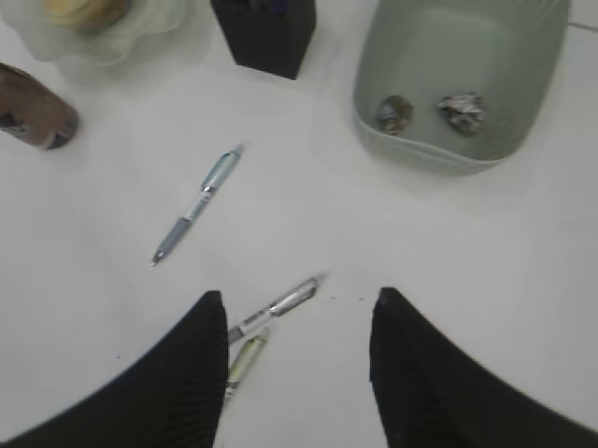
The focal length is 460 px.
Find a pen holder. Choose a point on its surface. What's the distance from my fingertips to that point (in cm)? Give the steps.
Where the fingertips would meet: at (296, 302), depth: about 12.1 cm
Pen holder: at (268, 33), depth: about 41.8 cm
Ahead = object depth - fingertip depth = 41.8 - 12.1 = 29.7 cm
Right of the fingertips: about -2.8 cm
Down from the fingertips: about -18.3 cm
Straight-line distance = sqrt(ahead^2 + right^2 + down^2) = sqrt(29.7^2 + (-2.8)^2 + (-18.3)^2) = 35.0 cm
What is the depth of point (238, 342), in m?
0.444
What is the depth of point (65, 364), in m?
0.453
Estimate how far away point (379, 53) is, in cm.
45.8
